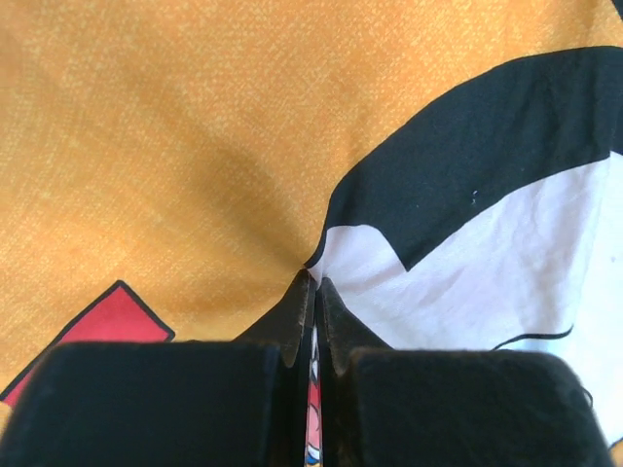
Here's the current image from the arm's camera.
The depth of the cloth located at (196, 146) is 0.119 m.
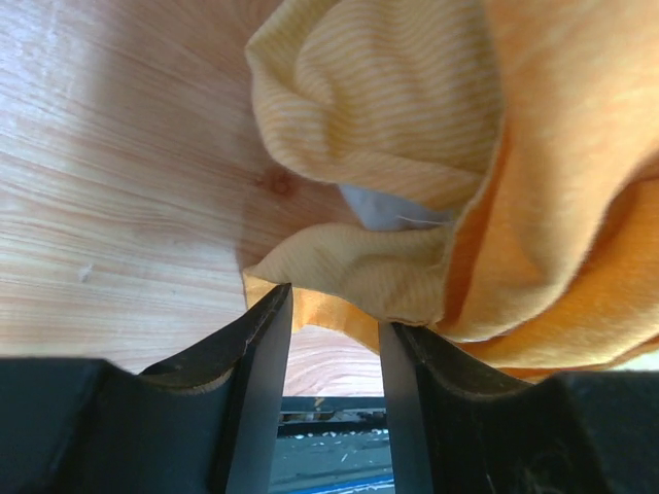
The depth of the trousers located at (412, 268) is 0.115 m.
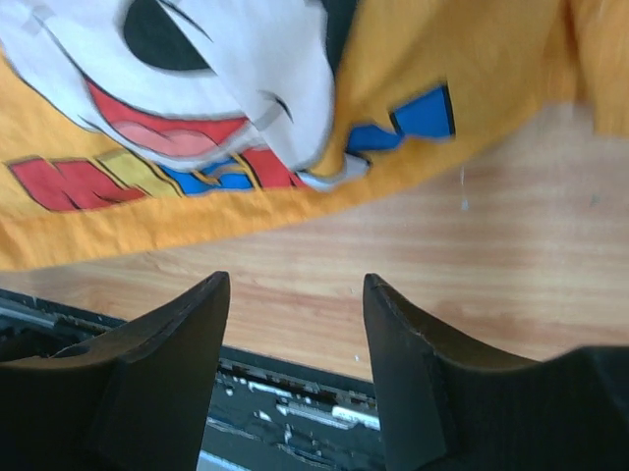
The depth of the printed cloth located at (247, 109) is 0.169 m.
